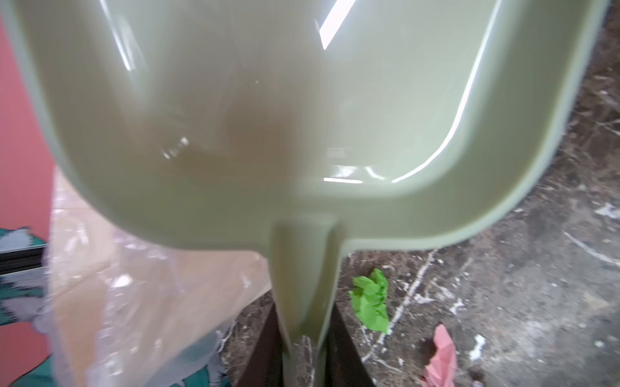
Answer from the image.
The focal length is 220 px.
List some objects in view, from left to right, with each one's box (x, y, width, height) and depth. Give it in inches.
1. green crumpled paper: [349, 269, 40, 65]; 11.4 in
2. pink crumpled paper: [420, 324, 37, 63]; 10.0 in

